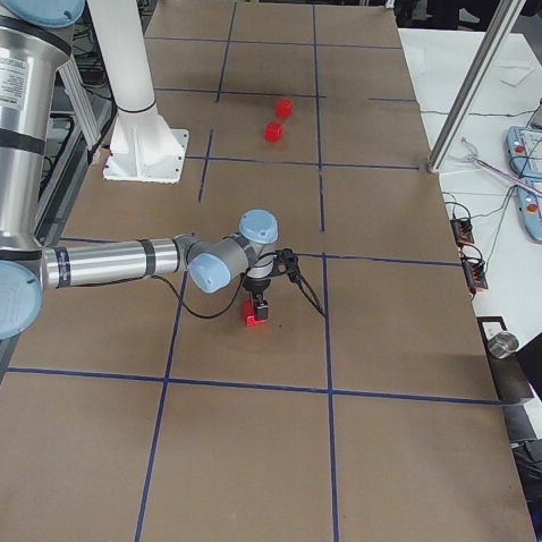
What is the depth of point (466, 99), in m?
1.207
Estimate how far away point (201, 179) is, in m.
1.418
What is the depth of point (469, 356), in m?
1.058
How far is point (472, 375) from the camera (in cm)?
103.0
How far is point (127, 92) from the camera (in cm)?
122.6
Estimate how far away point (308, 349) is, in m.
1.068
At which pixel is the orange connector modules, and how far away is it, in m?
(473, 268), 1.293 m
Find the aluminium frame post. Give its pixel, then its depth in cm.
(498, 27), 105.0 cm
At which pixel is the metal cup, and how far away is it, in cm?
(500, 346), 108.4 cm
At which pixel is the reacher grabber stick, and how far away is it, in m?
(475, 157), 1.648 m
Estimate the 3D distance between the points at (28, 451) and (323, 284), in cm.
83.1
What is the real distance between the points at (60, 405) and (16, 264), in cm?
55.6
